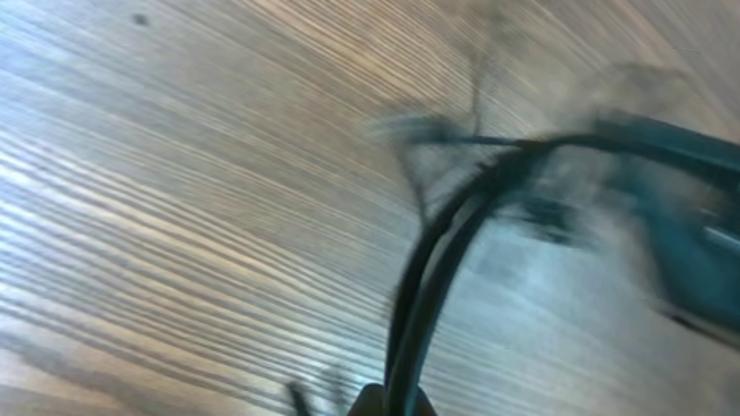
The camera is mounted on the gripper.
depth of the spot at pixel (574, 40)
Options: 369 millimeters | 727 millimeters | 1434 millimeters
369 millimeters
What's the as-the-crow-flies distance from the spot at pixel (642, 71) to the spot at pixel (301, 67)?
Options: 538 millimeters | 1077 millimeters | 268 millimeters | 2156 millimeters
268 millimeters
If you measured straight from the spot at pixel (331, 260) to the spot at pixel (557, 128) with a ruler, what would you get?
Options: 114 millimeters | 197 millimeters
197 millimeters
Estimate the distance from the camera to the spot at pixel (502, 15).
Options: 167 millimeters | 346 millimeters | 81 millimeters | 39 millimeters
346 millimeters
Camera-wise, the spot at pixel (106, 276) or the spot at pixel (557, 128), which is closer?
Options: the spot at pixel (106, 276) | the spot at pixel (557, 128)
the spot at pixel (106, 276)
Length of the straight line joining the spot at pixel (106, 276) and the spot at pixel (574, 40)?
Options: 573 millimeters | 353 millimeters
353 millimeters
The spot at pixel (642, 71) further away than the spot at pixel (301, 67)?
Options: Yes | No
Yes
